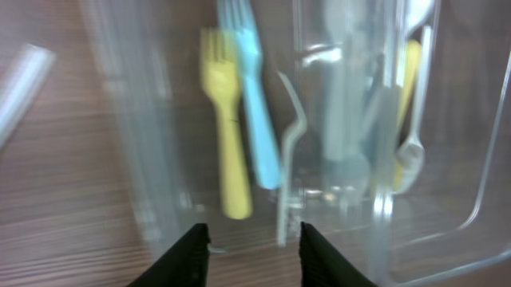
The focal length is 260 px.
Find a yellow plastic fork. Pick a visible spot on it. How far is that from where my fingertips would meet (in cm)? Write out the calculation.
Where the fingertips would meet: pixel (253, 235), depth ≈ 9.5 cm
Yellow plastic fork: pixel (219, 64), depth ≈ 18.1 cm
Forward = object depth - fingertip depth = 18.1 - 9.5 = 8.6 cm
Right of the fingertips ≈ -2.5 cm
Down from the fingertips ≈ -8.9 cm
Straight-line distance = √(forward² + right² + down²) = √(8.6² + (-2.5)² + (-8.9)²) = 12.6 cm
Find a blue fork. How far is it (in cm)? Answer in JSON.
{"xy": [236, 21], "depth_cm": 19.4}
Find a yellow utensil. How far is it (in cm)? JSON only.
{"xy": [413, 49], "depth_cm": 22.6}
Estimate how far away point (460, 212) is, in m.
0.316
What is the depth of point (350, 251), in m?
0.290
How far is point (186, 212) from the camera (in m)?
0.231
